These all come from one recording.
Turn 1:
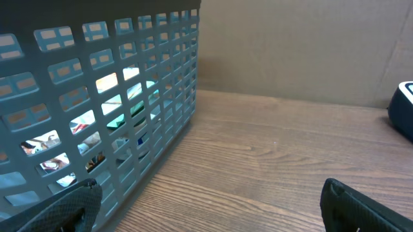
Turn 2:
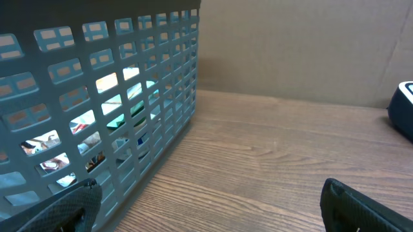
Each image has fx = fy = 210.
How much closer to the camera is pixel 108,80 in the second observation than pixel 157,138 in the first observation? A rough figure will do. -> 10 cm
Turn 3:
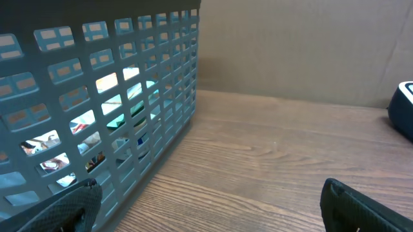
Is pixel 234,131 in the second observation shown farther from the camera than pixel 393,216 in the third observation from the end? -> Yes
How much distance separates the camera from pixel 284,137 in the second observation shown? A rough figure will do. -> 43 cm
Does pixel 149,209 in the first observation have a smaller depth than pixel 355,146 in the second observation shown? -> Yes
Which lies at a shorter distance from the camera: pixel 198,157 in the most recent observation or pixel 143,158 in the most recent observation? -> Pixel 143,158 in the most recent observation
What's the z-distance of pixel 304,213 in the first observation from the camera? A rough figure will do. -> 27 cm
